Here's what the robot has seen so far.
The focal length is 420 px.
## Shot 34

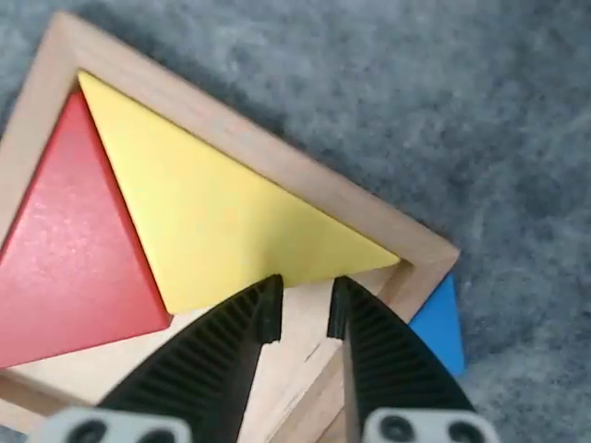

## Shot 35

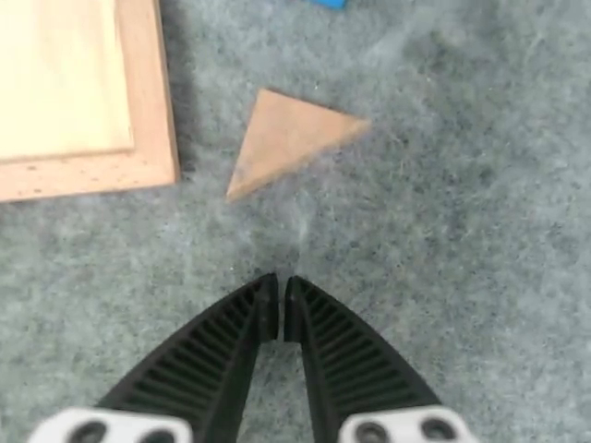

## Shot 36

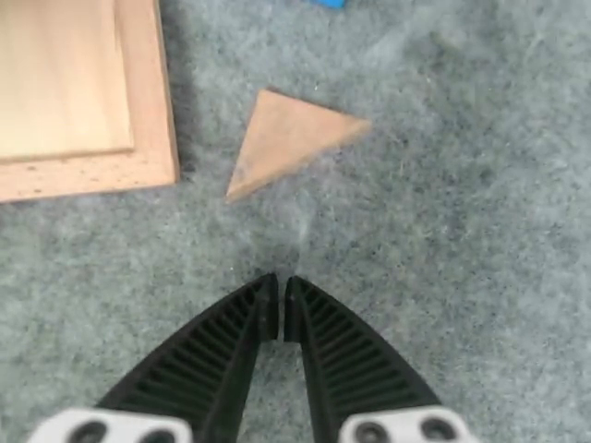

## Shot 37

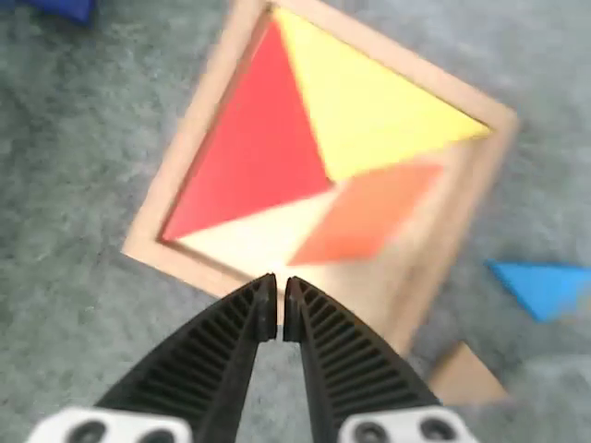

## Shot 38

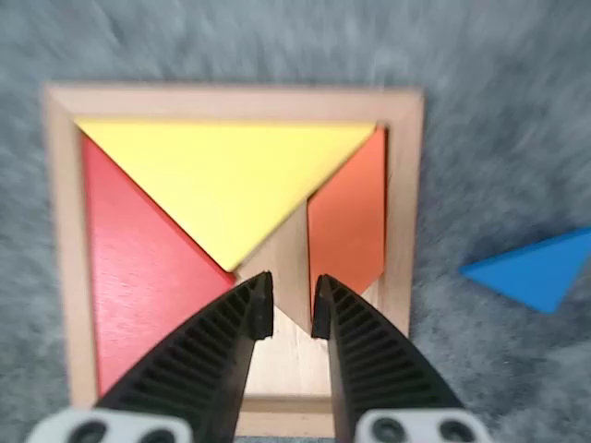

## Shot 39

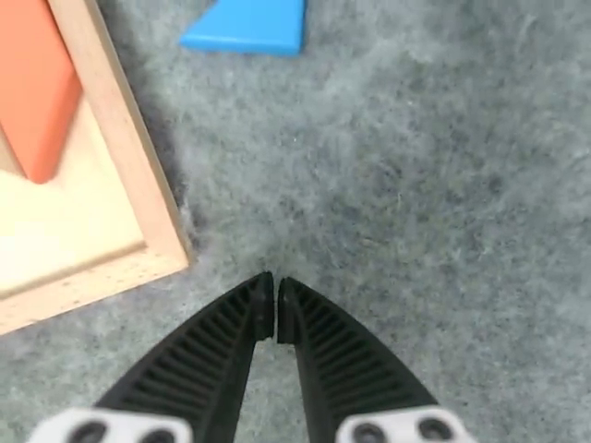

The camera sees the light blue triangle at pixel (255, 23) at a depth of 11.6 cm.
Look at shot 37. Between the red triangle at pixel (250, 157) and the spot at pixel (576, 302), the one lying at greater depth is the spot at pixel (576, 302).
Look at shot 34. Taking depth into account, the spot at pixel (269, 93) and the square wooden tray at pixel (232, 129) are 1.4 cm apart.
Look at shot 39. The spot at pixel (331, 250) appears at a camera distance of 13.1 cm.
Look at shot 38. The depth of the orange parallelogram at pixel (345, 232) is 13.9 cm.
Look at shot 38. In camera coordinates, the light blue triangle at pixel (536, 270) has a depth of 14.4 cm.
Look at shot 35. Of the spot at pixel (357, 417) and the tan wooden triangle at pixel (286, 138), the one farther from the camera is the tan wooden triangle at pixel (286, 138).
